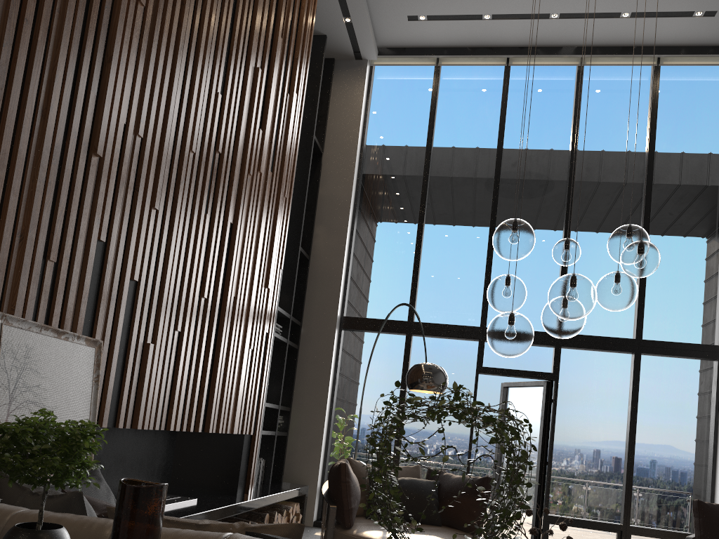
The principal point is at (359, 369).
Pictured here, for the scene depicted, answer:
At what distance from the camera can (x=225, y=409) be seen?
16.2 feet

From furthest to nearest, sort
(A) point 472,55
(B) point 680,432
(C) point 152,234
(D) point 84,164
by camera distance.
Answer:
(A) point 472,55 → (B) point 680,432 → (C) point 152,234 → (D) point 84,164

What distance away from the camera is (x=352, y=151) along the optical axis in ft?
24.8

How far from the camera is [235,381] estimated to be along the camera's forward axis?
506 cm

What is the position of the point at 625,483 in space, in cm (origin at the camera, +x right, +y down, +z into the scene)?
(291, 125, 670)

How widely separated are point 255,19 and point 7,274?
3.27 m

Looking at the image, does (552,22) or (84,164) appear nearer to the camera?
(84,164)

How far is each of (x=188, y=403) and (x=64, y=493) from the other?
235 centimetres

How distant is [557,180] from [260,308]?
13.5ft

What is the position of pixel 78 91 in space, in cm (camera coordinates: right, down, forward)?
(-131, -130, 287)

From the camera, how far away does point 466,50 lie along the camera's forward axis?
7.53m

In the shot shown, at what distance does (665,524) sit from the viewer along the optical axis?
668 centimetres

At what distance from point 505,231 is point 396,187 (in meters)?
4.54

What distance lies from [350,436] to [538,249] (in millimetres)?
3154

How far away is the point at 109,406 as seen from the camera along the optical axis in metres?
3.33

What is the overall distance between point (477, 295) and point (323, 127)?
2832 millimetres

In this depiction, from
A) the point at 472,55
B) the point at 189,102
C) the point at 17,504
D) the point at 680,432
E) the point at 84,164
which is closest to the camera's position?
the point at 17,504

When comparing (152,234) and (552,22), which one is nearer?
(152,234)

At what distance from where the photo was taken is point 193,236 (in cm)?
411

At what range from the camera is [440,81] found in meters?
7.75

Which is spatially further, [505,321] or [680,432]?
[680,432]

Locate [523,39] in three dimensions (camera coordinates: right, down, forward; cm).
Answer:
(194, -391, 728)

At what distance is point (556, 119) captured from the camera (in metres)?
7.43
